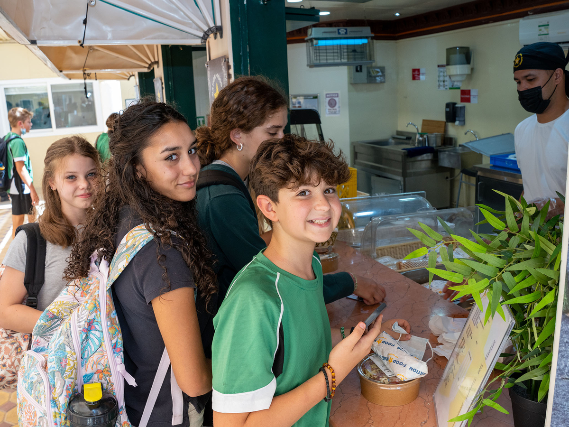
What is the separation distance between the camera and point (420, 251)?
1.04 m

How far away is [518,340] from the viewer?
102 centimetres

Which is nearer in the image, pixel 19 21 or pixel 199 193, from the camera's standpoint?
pixel 199 193

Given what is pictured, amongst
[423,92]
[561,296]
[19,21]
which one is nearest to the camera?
[561,296]

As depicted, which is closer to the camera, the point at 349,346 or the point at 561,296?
the point at 561,296

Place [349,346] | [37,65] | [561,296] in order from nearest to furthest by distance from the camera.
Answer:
[561,296]
[349,346]
[37,65]

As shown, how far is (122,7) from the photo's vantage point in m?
2.76

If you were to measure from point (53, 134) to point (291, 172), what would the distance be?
11095 millimetres

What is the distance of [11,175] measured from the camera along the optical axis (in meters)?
5.85

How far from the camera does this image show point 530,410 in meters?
1.01

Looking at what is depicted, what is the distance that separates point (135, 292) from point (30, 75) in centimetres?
1074

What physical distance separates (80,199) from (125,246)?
2.87ft

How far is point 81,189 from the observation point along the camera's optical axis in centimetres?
206

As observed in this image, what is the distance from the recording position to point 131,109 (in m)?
1.44

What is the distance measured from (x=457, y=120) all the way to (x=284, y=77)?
206 inches

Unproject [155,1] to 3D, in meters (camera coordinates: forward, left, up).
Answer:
(2.73, 0.72, 1.18)

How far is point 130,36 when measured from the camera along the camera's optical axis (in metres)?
2.83

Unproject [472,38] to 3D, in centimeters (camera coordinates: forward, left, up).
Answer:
(685, -269, 251)

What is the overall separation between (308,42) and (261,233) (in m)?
5.28

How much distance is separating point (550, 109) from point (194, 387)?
257 centimetres

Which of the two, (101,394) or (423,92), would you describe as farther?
(423,92)

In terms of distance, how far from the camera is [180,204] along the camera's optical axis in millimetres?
1466

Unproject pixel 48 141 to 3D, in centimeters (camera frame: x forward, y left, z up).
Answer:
(1088, 518, 158)
